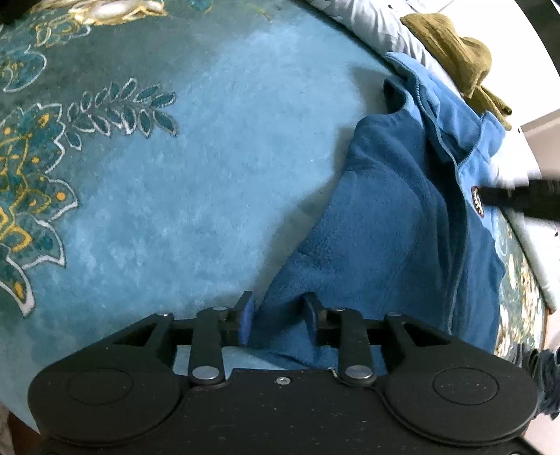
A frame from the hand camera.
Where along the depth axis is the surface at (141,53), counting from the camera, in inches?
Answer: That's 6.9 inches.
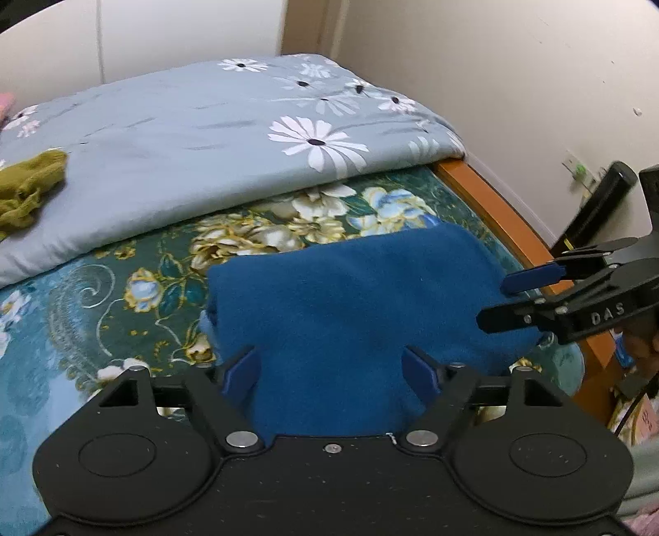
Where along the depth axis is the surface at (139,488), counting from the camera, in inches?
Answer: That's 1.5 inches.
